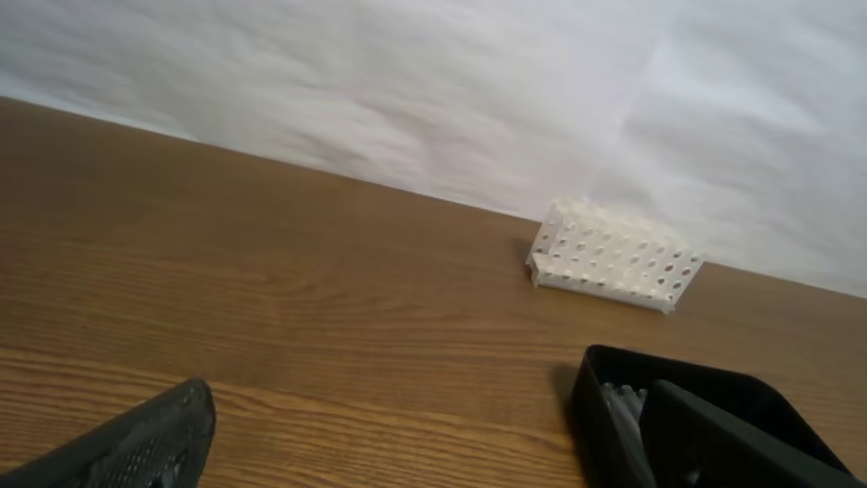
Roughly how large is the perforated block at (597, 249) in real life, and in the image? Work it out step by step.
True size ≈ 18.7 cm
Edges: (535, 236), (697, 271)
Apparent size = √((697 - 535)² + (271 - 236)²) = 166 px
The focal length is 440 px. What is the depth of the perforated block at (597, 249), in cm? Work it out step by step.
Distance from the camera = focal length · true size / apparent size = 440 · 18.7 / 166 = 49.6 cm
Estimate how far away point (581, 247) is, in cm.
48.3
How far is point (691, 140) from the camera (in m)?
0.608
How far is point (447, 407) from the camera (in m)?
0.322
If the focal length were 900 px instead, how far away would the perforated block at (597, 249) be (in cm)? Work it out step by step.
Distance from the camera = focal length · true size / apparent size = 900 · 18.7 / 166 = 101.4 cm
